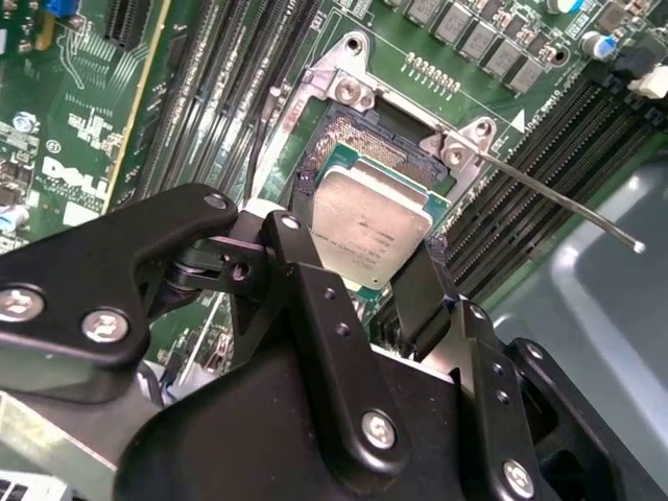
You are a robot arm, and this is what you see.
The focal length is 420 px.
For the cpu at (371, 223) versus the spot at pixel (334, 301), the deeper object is the cpu at (371, 223).
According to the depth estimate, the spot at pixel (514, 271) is 18.6 centimetres from the camera.
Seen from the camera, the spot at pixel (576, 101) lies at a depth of 14.2 centimetres.
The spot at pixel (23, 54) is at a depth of 14.0 centimetres.
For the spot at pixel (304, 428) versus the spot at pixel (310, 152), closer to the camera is the spot at pixel (304, 428).
